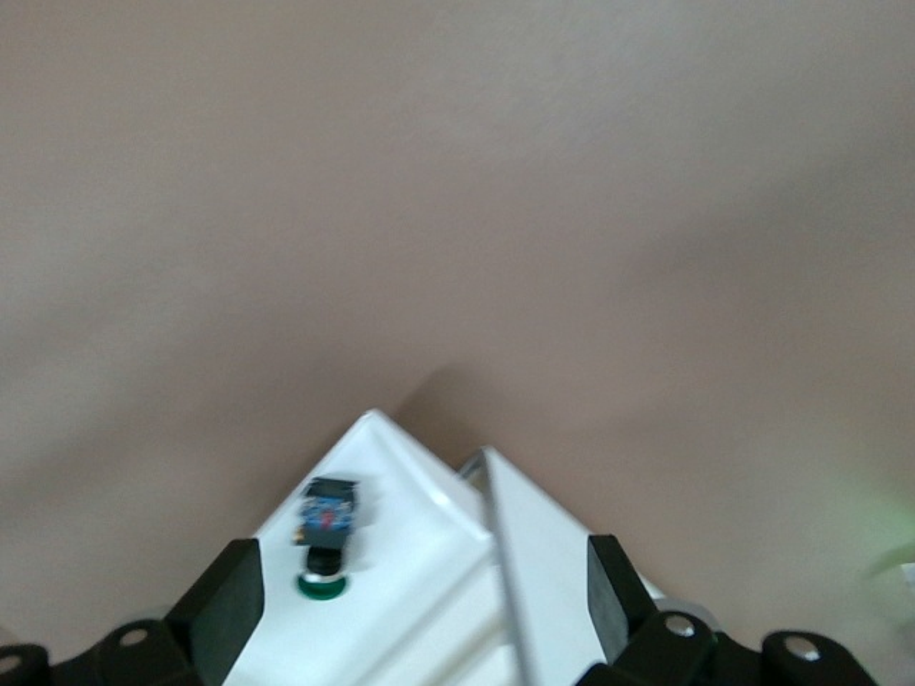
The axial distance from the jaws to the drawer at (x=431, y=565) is 24.1 cm.
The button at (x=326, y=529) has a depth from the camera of 37.5 cm.
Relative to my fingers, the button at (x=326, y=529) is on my left.
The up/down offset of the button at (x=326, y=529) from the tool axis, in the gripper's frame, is 9.0 cm down.
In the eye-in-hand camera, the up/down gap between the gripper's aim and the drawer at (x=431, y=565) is 13.6 cm down.
